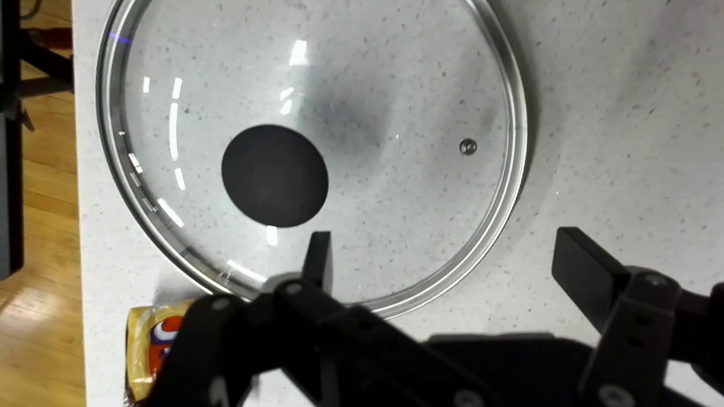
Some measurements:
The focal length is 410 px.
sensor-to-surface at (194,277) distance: 31.4 cm
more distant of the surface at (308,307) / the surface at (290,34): the surface at (290,34)
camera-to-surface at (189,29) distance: 25.7 cm
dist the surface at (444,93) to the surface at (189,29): 16.3 cm
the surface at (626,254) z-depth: 27.7 cm
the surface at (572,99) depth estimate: 24.5 cm
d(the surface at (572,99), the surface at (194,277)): 28.7 cm
